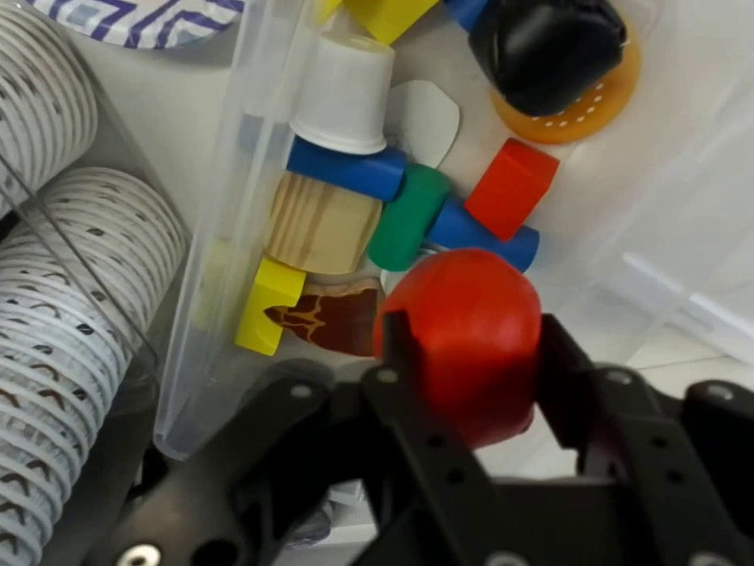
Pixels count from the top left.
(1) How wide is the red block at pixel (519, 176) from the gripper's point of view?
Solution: Approximately 31 millimetres
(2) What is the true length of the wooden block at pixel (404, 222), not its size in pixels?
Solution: Approximately 65 millimetres
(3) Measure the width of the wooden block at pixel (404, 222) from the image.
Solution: Approximately 27 millimetres
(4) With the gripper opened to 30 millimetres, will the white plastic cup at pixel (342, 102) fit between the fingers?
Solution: No
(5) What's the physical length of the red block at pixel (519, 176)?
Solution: Approximately 48 millimetres
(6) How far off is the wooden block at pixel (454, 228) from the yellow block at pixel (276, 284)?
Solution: Approximately 120 millimetres
